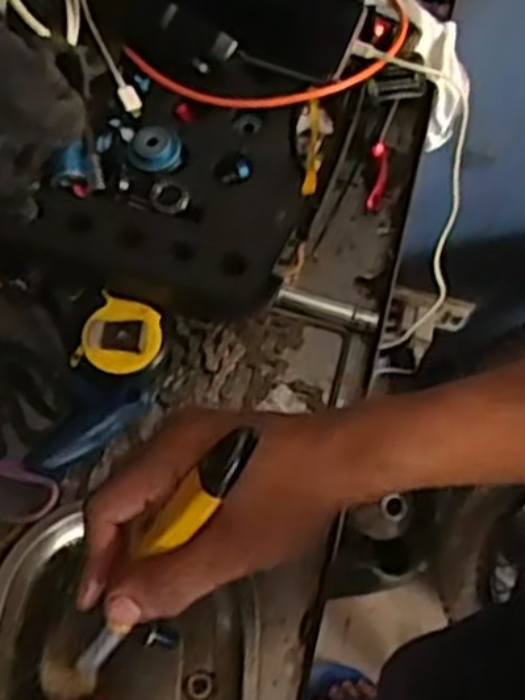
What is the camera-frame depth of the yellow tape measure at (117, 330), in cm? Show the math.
Edges: (82, 327), (163, 349)
Real size parallel to the image plane ~ 5.6 cm
Size in pixels = sqrt((163 - 82)**2 + (349 - 327)**2) = 84 px
Focal length ~ 920 px
Distance from the camera = focal length * real size / size in pixels = 920 * 5.6 / 84 = 61.3 cm
